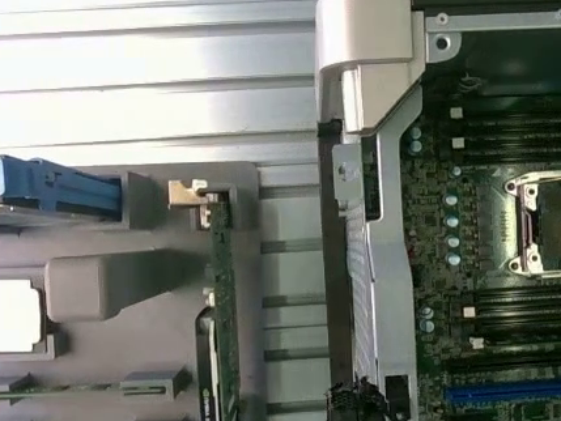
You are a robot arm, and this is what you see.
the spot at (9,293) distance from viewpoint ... 366 mm.
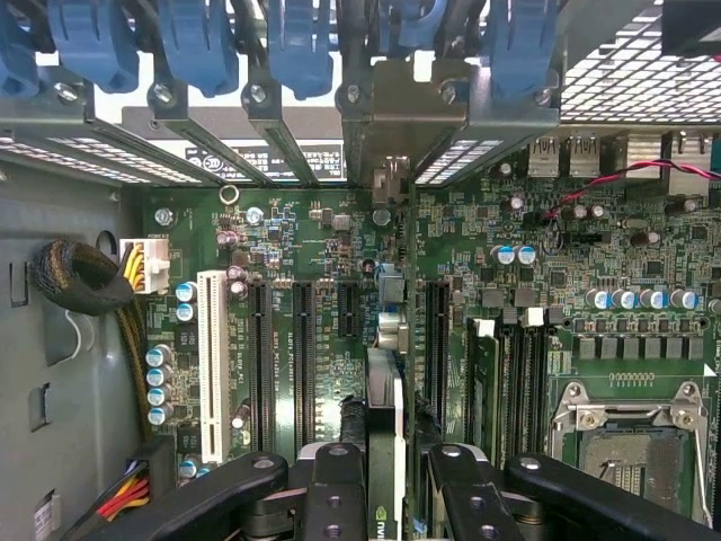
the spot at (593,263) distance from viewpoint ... 207 mm.
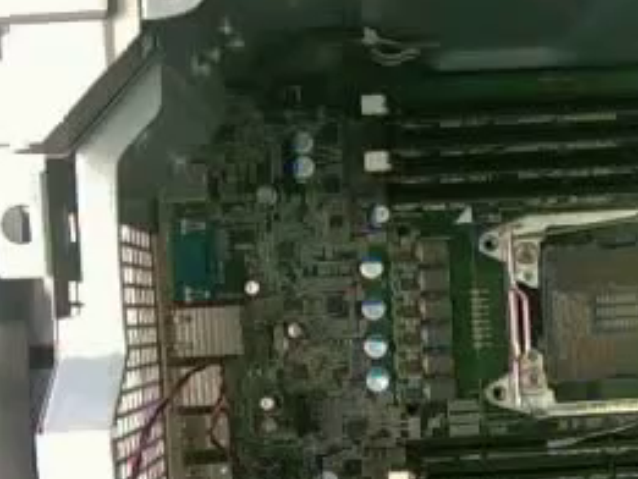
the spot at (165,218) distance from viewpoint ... 339 mm.
